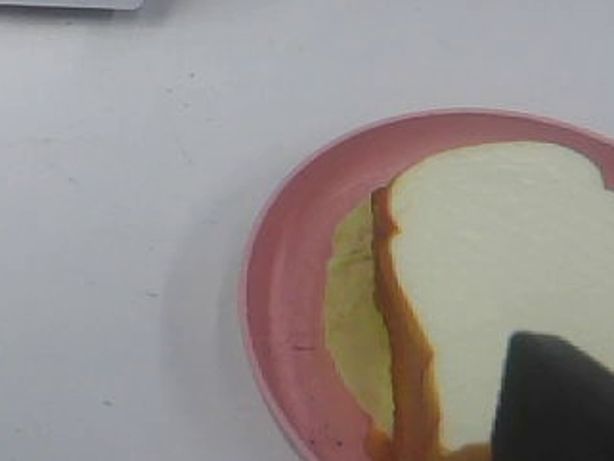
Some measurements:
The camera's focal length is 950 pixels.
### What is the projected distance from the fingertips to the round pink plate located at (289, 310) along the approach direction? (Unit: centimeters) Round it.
25cm along the approach axis.

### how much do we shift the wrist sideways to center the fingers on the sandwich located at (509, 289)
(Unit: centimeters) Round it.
Looks like 11cm to the right.

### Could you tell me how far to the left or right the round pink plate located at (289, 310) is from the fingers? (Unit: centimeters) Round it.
From here, 3cm to the right.

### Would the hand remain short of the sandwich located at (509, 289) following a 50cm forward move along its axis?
no

